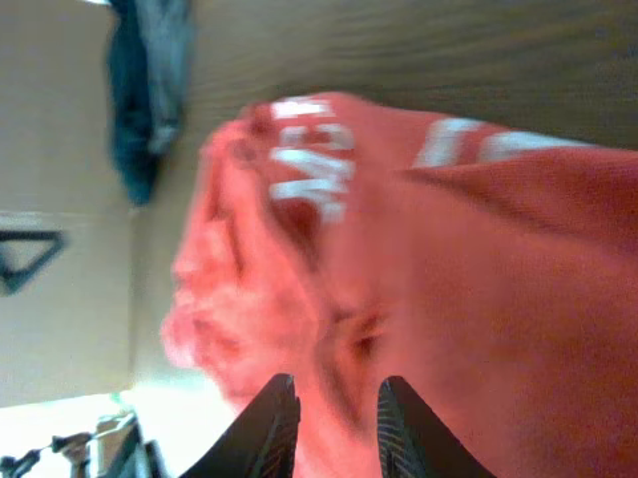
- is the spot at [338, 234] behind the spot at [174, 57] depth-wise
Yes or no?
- No.
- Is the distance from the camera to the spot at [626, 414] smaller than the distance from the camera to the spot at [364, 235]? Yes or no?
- Yes.
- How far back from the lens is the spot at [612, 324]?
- 8.1 cm.
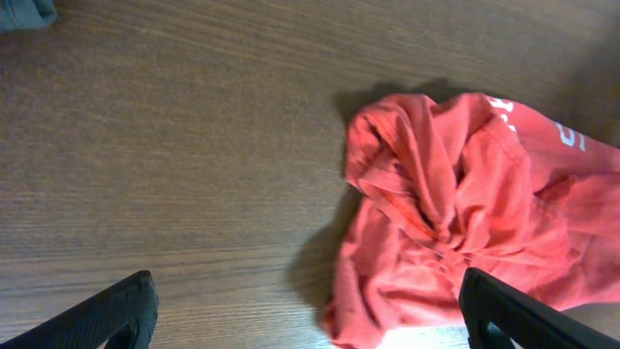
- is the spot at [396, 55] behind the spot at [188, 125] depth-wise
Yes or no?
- Yes.
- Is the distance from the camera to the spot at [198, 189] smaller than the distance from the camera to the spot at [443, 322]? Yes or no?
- Yes.
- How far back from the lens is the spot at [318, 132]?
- 24.6 cm.
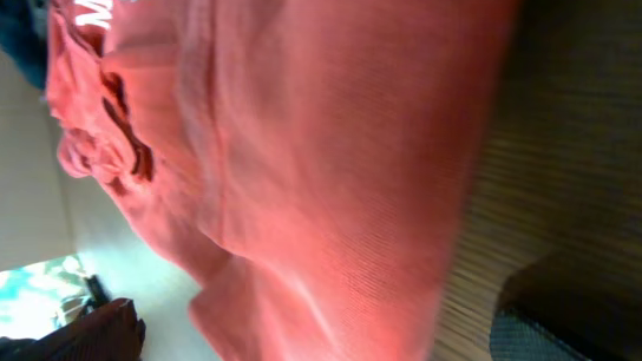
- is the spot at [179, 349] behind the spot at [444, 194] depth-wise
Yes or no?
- Yes.
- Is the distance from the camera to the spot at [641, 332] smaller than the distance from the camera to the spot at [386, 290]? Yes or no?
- Yes.
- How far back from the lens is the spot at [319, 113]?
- 9.8 cm.
